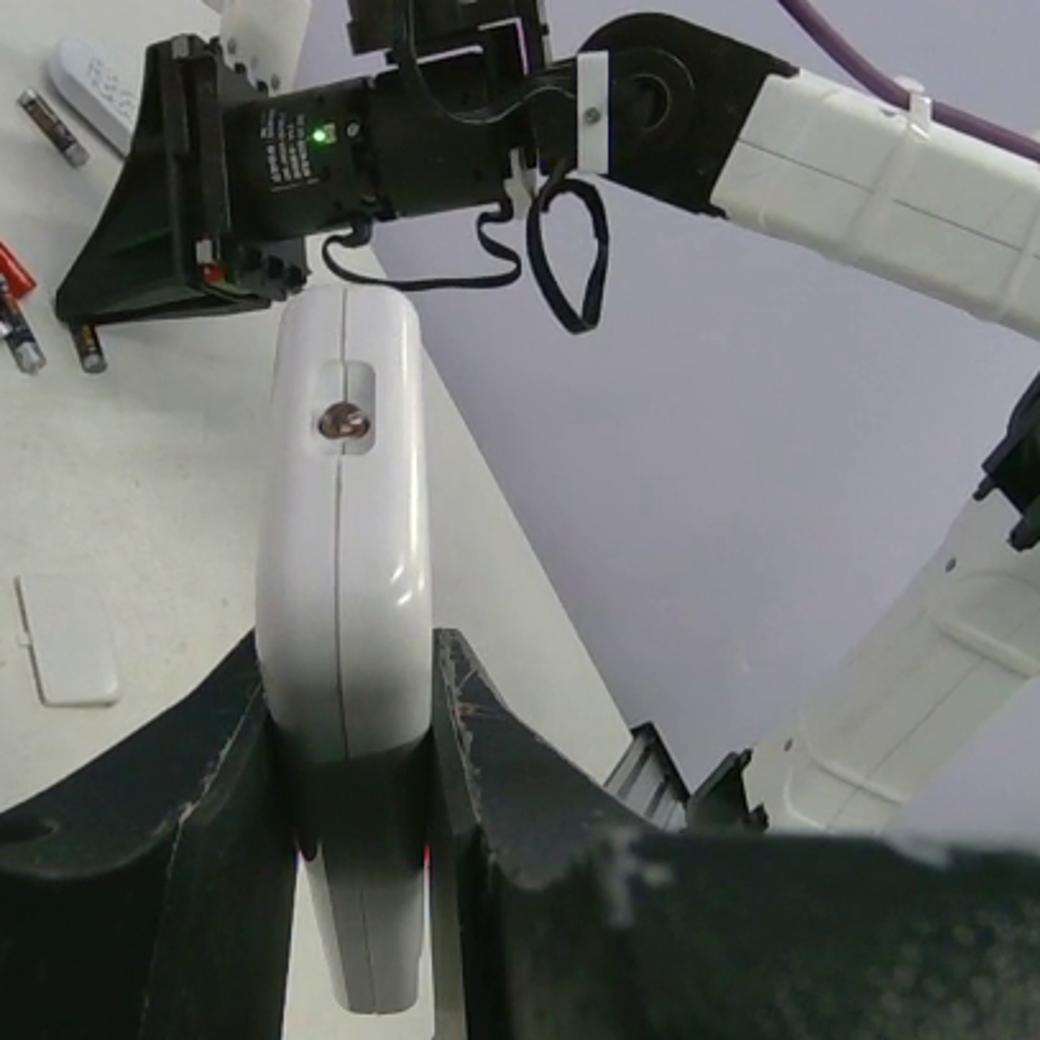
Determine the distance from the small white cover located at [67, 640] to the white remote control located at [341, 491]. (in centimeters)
The distance is about 28.3 cm.
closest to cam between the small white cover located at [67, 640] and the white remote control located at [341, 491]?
The white remote control sits closer.
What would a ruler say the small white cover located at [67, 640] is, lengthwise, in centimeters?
Maybe 5.0 cm.
